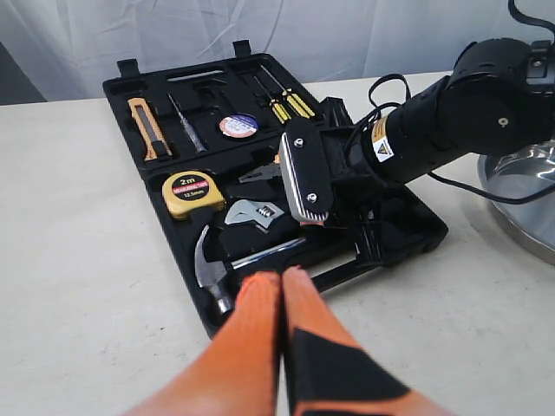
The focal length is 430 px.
Input: Please determine how far apart pixel (x=149, y=130) and pixel (x=71, y=370) are. Answer in centimetres.
Output: approximately 29.2 cm
Input: Please determine how far apart pixel (x=204, y=158) and pixel (x=128, y=275) are. Answer in centimetres.
Output: approximately 15.7 cm
Input: Please determine how far apart pixel (x=113, y=348) and pixel (x=386, y=154) are. Answer in centimetres.
Output: approximately 27.6 cm
